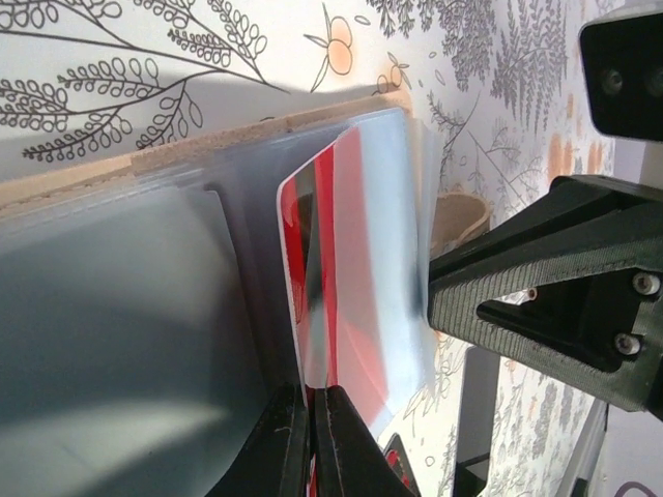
**Point [320, 291] closer than 20 centimetres to the lens?**
yes

**Estimate the camera's range to point [488, 194]. Round it. Write numbers in words.**
twenty-two centimetres

**what depth is point [97, 426] at
Round it. Write numbers in words.**
seven centimetres

